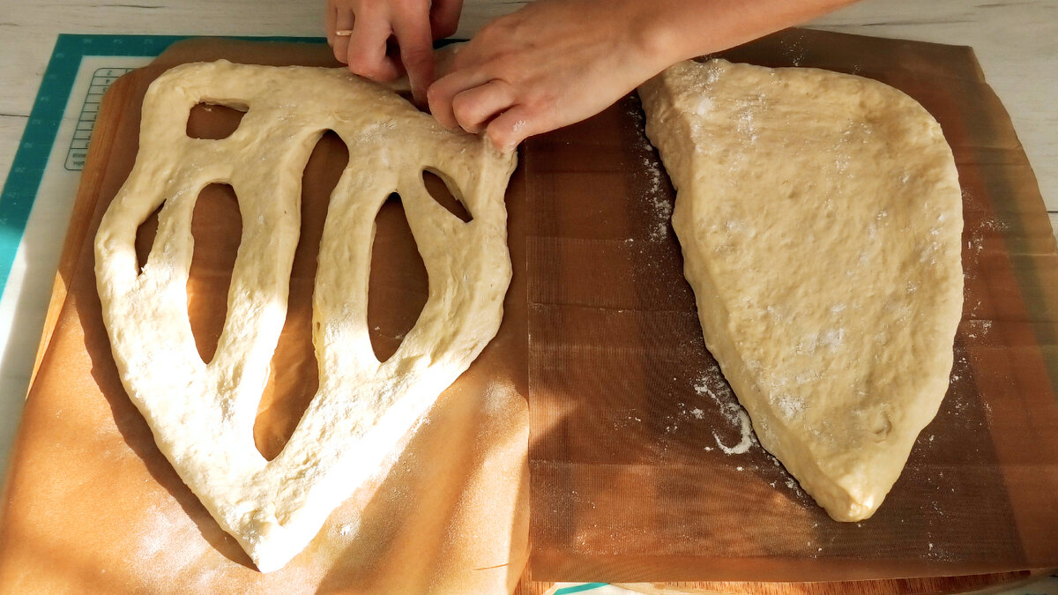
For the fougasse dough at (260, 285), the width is 237 millimetres.
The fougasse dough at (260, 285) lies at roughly 599 millimetres from the camera.
